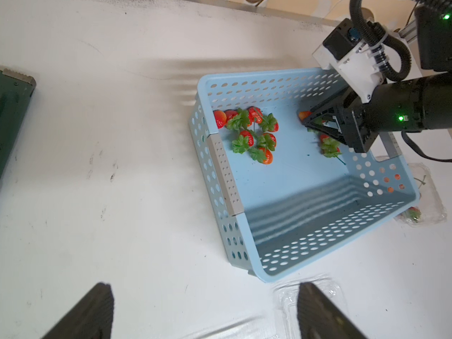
| tool tip to the light blue perforated plastic basket seen at 293,207 along axis | 22.2 centimeters |
| the light blue perforated plastic basket seen at 293,207 left-right relation to gripper | right |
